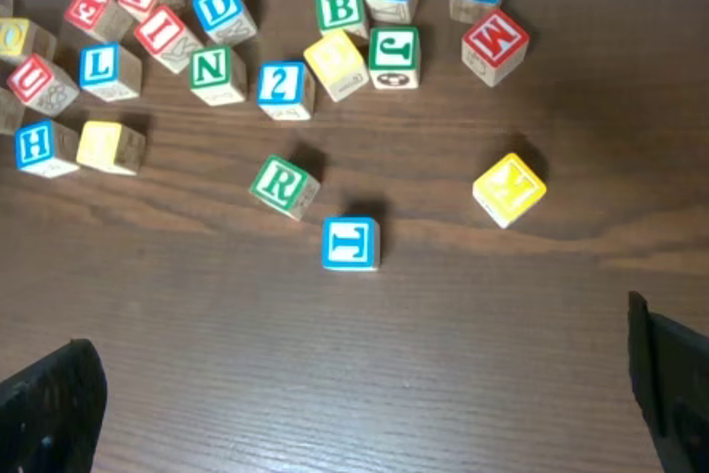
Q1. Which is horizontally closer to the left edge of the image, the blue-topped cube located at column 348, row 234 or the yellow cube located at column 110, row 151?
A1. the yellow cube

Q2. Is pulling the yellow cube located at column 110, row 151 to the left in the photo a way to move it away from the blue-topped cube located at column 348, row 234?
A2. yes

